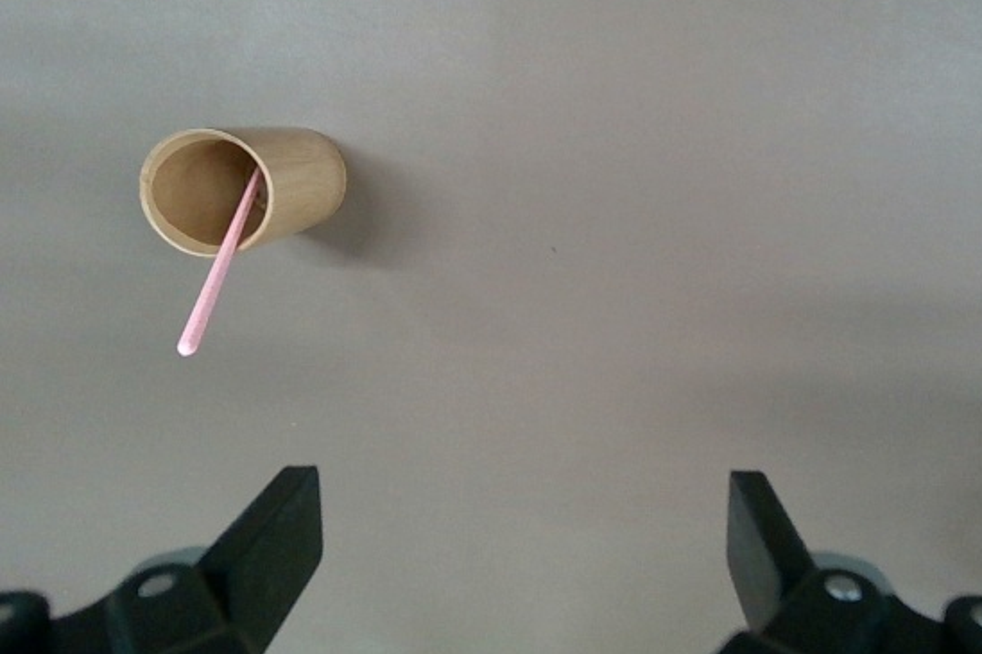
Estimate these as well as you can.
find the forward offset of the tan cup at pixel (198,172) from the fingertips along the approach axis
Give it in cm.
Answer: 31.7 centimeters
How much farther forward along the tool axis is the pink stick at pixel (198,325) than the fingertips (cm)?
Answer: 20.0 centimeters
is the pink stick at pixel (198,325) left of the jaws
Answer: Yes
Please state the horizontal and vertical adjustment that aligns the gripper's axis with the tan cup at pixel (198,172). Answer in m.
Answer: 0.245 meters to the left, 0.065 meters up
